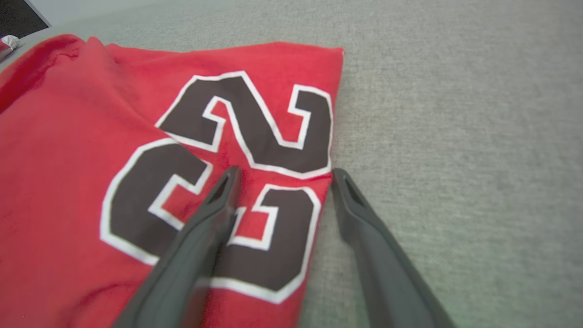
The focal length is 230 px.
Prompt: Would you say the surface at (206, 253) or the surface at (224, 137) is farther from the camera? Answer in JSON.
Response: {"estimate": "surface at (224, 137)"}

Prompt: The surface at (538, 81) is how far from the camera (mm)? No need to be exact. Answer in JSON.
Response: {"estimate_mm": 110}

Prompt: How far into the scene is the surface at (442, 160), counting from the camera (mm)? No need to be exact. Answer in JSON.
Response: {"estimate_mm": 96}

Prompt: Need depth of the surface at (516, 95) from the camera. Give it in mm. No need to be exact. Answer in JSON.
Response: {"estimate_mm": 107}

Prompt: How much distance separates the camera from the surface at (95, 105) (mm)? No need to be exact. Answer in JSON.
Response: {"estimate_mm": 108}

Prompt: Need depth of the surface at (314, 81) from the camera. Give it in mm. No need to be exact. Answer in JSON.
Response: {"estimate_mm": 108}

